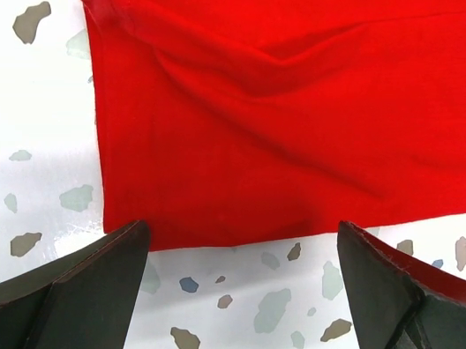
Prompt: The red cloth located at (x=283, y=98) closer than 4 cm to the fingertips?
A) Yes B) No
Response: B

